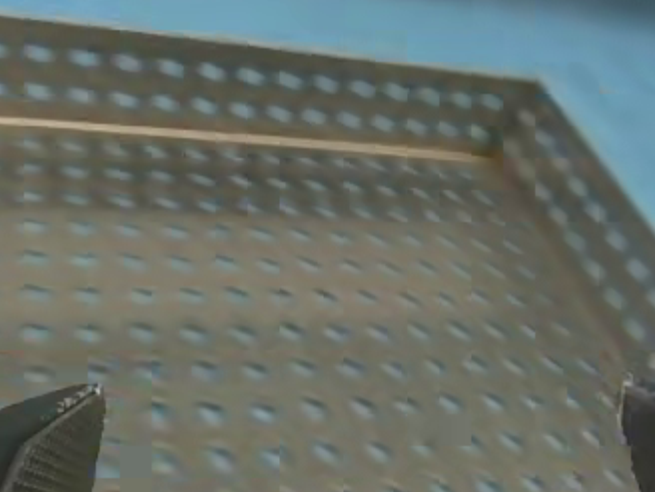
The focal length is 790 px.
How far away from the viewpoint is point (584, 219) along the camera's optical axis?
1.026ft

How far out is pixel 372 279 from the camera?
0.279 meters

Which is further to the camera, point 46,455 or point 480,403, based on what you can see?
point 480,403

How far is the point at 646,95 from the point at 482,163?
0.160 m

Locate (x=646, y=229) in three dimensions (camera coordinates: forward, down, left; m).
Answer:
(0.290, -0.005, -0.113)

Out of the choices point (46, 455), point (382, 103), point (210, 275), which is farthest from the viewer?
point (382, 103)

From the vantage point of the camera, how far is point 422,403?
243 millimetres

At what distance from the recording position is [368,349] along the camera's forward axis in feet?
0.832

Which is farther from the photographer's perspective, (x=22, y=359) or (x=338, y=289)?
(x=338, y=289)

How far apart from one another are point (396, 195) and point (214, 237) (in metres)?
0.082

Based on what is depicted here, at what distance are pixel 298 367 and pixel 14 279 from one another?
0.297 feet

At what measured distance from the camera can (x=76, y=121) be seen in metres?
0.284

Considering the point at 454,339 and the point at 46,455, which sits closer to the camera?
the point at 46,455

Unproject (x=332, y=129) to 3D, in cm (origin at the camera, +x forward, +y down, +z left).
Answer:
(32.0, -4.6, -0.1)

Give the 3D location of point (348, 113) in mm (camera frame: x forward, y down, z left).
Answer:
(317, -52, -8)

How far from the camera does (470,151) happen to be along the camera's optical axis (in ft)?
1.142

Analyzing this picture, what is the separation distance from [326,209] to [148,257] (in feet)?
0.244

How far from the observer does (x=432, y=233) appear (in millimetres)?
307

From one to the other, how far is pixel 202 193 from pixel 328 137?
0.062 metres

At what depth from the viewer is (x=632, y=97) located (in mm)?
450

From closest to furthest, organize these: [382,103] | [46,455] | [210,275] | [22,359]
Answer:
[46,455], [22,359], [210,275], [382,103]

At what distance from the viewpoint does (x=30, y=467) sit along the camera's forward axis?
72 mm

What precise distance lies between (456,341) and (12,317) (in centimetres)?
14.3
